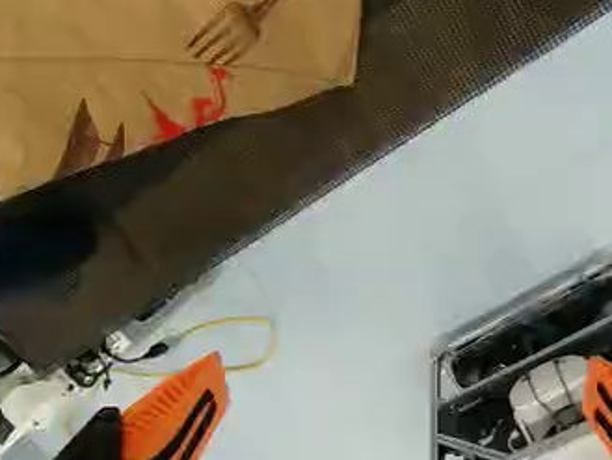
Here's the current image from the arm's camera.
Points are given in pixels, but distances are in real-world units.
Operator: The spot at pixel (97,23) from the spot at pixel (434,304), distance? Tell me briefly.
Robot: About 42.4 inches, straight-line.
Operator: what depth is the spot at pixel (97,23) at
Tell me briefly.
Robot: Roughly 10.3 inches from the viewpoint.
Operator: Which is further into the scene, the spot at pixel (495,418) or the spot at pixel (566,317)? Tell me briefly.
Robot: It's the spot at pixel (566,317).
